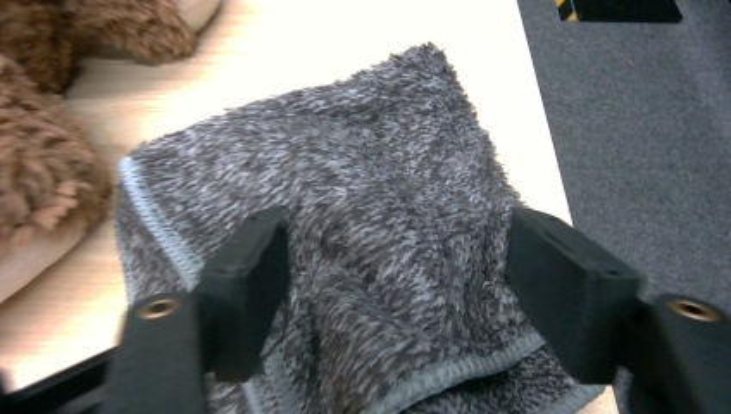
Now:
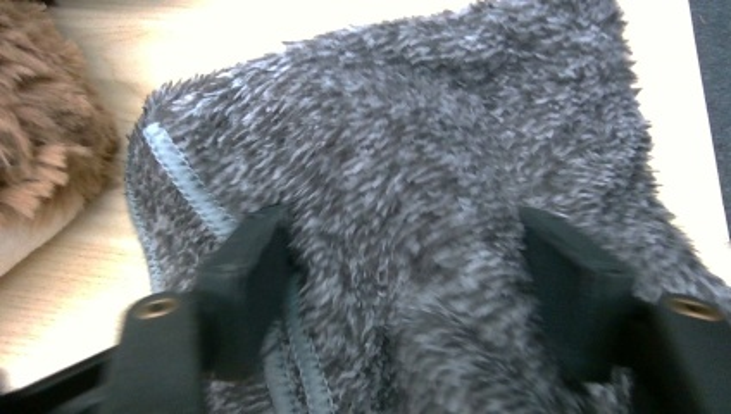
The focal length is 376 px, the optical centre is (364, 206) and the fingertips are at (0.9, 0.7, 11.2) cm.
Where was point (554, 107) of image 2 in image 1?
[424, 130]
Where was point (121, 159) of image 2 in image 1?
[113, 199]
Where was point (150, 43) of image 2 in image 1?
[135, 117]
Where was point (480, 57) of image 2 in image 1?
[361, 102]
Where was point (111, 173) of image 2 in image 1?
[106, 208]
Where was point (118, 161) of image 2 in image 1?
[111, 200]
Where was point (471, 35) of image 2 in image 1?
[352, 89]
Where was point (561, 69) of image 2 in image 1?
[421, 105]
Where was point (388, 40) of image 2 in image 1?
[295, 99]
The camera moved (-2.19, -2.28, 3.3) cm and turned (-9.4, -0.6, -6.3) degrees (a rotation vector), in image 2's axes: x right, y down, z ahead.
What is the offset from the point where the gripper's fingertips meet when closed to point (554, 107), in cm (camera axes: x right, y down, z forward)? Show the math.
Same point in image 1: (424, 130)
Lens distortion: small
With the camera's turn undone = (424, 130) rotated by (9.4, 0.6, 6.3) degrees = (443, 71)
Disparity in x = 443 - 554 = -111 px
Pixels from centre = 443 - 364 = 79 px
Depth = (focal length * move right - pixels from centre * move ahead) / disparity = (376 * (-2.19) - 79 * 3.3) / (-111) = (-823.44 - 260.7) / (-111) = -1084.14 / (-111) = 9.8 cm
Right of the camera = (x - centre x) * depth / focal length = (554 - 364) * 9.8 / 376 = 5.0 cm
Down from the camera = (y - centre y) * depth / focal length = (107 - 206) * 9.8 / 376 = -2.6 cm
Offset = (right, down, depth) - fingertips = (5.0, -2.6, 9.8) - (0.9, 0.7, 11.2) = (4.1, -3.3, -1.4) cm
Between the fingers? no
